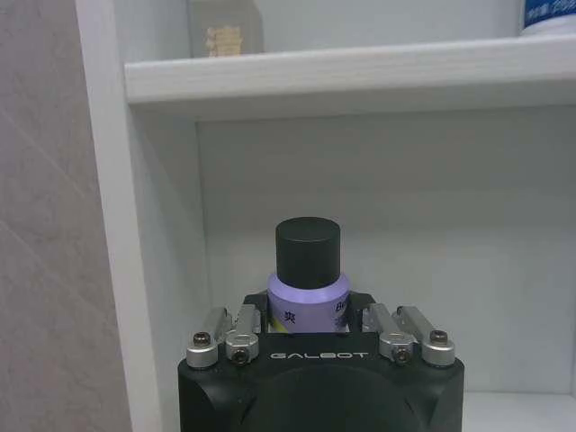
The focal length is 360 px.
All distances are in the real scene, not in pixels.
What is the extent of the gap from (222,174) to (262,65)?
0.349 feet

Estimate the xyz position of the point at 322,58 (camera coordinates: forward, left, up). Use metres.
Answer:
(0.144, -0.013, 0.067)

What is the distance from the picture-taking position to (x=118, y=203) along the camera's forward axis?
0.157 m

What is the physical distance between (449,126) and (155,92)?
17.4cm

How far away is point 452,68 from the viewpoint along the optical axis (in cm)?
14.0

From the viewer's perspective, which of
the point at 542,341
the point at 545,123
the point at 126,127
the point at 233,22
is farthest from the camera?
the point at 542,341

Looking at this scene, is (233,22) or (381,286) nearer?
(233,22)

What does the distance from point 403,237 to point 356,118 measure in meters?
0.085

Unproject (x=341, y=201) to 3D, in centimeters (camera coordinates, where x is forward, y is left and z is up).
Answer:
(23.8, -3.4, 1.4)

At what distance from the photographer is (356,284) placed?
249mm

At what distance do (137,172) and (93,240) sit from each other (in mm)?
148

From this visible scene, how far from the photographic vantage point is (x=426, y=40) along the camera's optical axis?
0.724 feet

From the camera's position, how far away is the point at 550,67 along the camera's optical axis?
5.33 inches

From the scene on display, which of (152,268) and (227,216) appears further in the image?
(227,216)

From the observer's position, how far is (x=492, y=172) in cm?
22.5

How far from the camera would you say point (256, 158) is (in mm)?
238

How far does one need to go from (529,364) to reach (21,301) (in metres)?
0.394

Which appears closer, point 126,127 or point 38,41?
point 126,127

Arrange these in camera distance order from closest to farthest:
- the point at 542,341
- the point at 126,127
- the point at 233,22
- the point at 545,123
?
the point at 126,127
the point at 233,22
the point at 545,123
the point at 542,341

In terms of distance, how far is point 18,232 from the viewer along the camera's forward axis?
0.921ft

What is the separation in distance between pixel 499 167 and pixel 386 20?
0.117m

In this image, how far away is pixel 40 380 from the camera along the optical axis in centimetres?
30.4

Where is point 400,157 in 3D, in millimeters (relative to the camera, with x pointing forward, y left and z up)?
(229, -72, 42)
